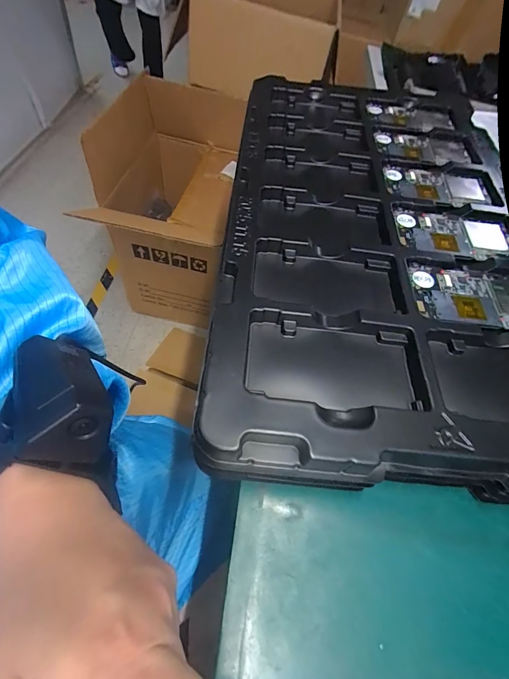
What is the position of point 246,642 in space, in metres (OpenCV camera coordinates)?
(-0.005, 0.177, 0.187)

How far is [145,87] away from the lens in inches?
35.53

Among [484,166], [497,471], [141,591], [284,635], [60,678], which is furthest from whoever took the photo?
[484,166]

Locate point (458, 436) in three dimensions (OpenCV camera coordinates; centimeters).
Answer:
(13.6, 6.4, 21.3)

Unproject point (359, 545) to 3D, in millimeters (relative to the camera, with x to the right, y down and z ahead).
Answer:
(71, 140, 218)

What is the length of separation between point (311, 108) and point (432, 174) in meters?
0.24

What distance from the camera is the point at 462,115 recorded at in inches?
19.12

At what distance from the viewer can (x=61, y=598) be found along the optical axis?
4.38 inches

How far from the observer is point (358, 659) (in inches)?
7.41

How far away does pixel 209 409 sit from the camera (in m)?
0.21

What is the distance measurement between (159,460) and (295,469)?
7.65 inches

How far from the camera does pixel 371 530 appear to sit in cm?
22.3

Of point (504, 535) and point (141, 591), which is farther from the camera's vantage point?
point (504, 535)

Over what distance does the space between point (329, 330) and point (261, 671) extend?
0.729 feet

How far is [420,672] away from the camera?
188 millimetres

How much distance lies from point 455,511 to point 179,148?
120.8 cm

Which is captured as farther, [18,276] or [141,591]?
[18,276]

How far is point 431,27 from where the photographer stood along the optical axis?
1.02 metres

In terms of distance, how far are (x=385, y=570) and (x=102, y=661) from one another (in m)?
0.18

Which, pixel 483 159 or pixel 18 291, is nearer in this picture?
pixel 18 291

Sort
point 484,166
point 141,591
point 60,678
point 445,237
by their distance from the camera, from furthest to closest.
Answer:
point 484,166, point 445,237, point 141,591, point 60,678

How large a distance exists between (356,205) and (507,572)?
341 millimetres

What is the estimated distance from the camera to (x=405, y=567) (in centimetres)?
21.4
